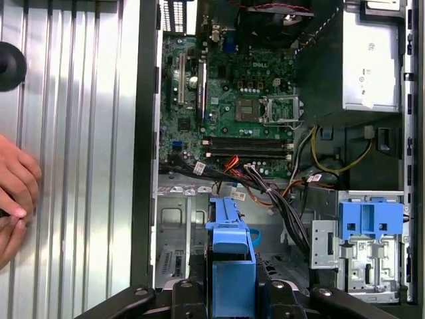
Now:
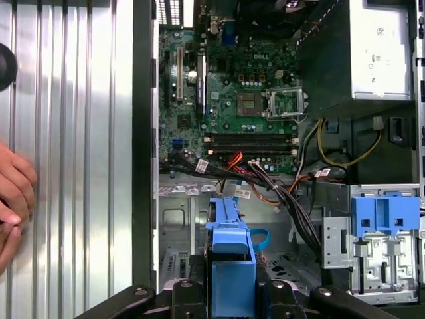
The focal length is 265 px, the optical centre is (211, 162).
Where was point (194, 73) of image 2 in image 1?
[195, 78]
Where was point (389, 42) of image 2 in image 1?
[379, 56]
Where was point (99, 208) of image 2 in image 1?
[100, 205]
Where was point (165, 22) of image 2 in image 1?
[168, 30]
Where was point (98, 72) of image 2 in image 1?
[103, 75]
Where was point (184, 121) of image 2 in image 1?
[184, 125]
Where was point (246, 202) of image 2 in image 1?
[241, 203]
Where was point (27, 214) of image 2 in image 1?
[31, 209]
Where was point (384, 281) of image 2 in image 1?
[367, 282]
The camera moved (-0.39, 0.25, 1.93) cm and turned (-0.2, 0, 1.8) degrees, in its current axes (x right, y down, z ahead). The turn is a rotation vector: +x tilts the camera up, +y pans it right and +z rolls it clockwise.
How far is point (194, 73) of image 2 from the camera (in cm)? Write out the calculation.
Match in image 1: (195, 78)
Lens distortion: small
Without the rotation = (195, 78) rotated by (0.2, 0, -1.8) degrees = (192, 78)
Shift in y = 78 - 73 = 5 px, too small to triangulate
Depth by eye ≈ 43.1 cm
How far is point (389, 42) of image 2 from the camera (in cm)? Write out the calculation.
Match in image 1: (379, 56)
Lens distortion: small
Without the rotation = (379, 56) rotated by (0.2, 0, -1.8) degrees = (376, 50)
Shift in x = 376 - 389 = -13 px
Pixels from centre = 376 - 211 = 165 px
Depth = (focal length * move right - pixels from centre * move ahead) / shift = (265 * (-0.39) - 165 * 1.93) / (-13) = (-103.35 - 318.45) / (-13) = -421.8 / (-13) = 32.4 cm
